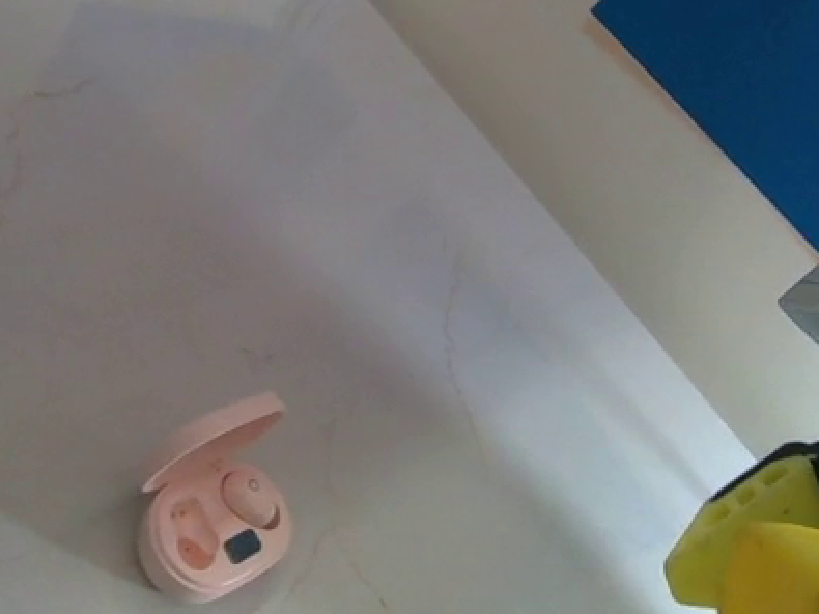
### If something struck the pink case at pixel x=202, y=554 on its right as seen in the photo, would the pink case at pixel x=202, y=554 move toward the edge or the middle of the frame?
the edge

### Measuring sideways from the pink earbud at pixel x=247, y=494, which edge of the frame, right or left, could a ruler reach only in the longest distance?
right

